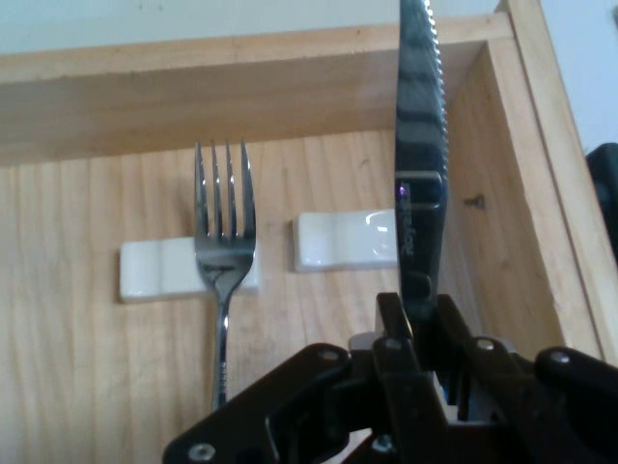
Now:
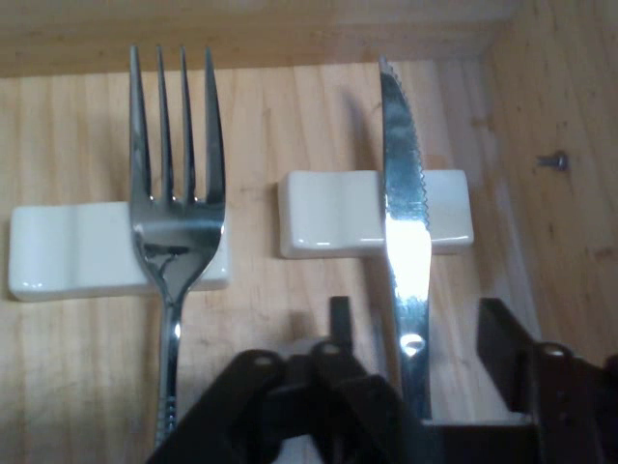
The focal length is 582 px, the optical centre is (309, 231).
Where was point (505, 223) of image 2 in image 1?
[455, 245]
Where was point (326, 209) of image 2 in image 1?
[324, 238]
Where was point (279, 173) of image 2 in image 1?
[293, 213]
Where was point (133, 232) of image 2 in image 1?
[197, 257]
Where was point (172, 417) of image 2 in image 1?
[224, 379]
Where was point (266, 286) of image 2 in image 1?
[285, 292]
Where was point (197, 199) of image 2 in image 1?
[237, 234]
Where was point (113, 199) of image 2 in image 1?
[184, 235]
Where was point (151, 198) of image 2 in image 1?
[208, 235]
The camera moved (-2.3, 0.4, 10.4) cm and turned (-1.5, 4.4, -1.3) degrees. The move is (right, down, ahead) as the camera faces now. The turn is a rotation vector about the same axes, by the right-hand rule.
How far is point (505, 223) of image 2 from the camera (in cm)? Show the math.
Match in image 1: (455, 245)
Lens distortion: small
Corrected for the turn = (455, 245) rotated by (1.5, -4.4, 1.3) degrees = (408, 232)
Parallax in x = 408 − 505 = -97 px
Pixels from centre = 408 − 309 = 99 px
Depth = (focal length × move right − pixels from centre × move ahead) ÷ parallax = (582 × (-2.3) − 99 × 10.4) ÷ (-97) = (-1338.6 − 1029.6) ÷ (-97) = -2368.2 ÷ (-97) = 24.4 cm
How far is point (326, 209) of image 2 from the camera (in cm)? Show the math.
Match in image 1: (324, 238)
Lens distortion: small
Corrected for the turn = (324, 238) rotated by (1.5, -4.4, 1.3) degrees = (279, 223)
Parallax in x = 279 − 326 = -47 px
Pixels from centre = 279 − 309 = -30 px
Depth = (focal length × move right − pixels from centre × move ahead) ÷ parallax = (582 × (-2.3) − (-30) × 10.4) ÷ (-47) = (-1338.6 − (-312)) ÷ (-47) = -1026.6 ÷ (-47) = 21.8 cm
